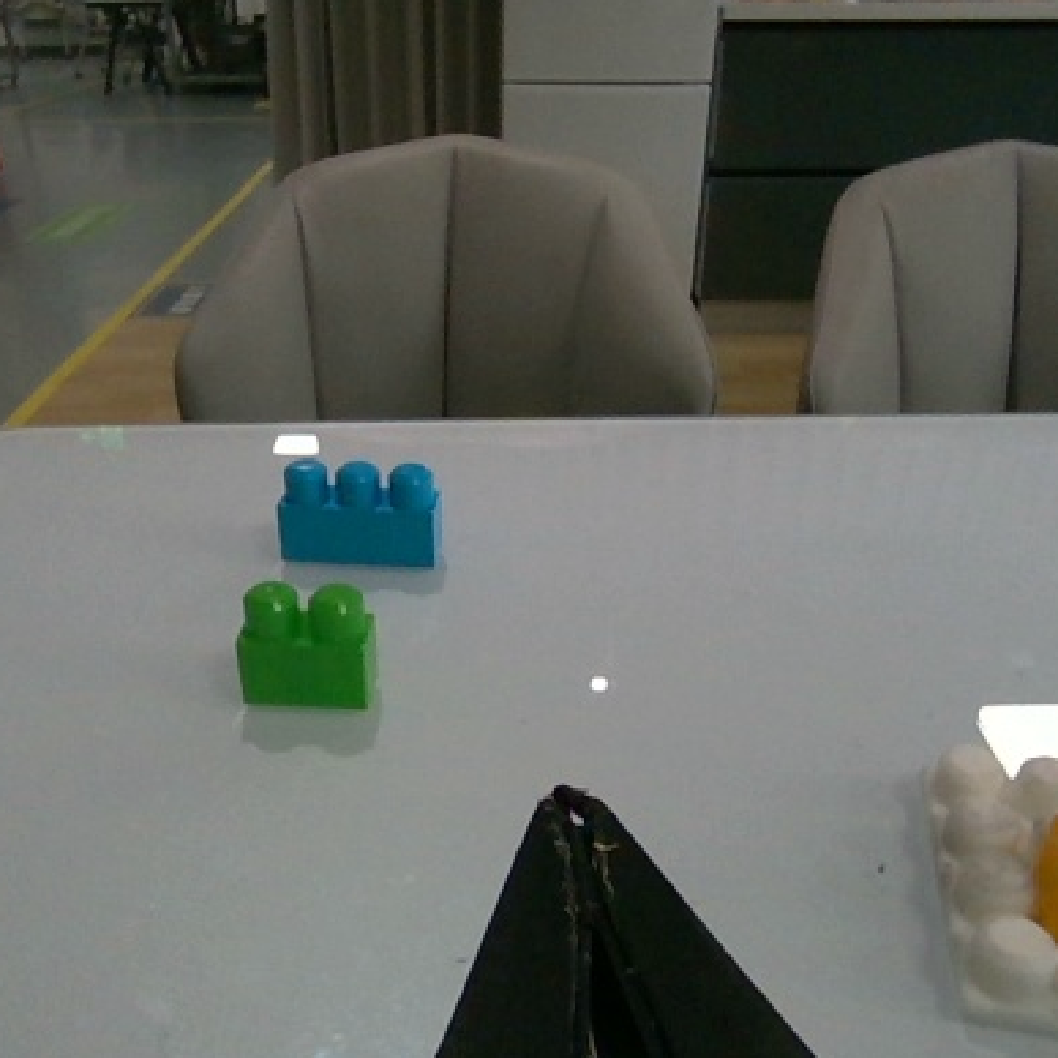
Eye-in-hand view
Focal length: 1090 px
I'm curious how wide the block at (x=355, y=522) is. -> 62 millimeters
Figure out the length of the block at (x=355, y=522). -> 95 millimeters
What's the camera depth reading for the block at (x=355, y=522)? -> 653 millimeters
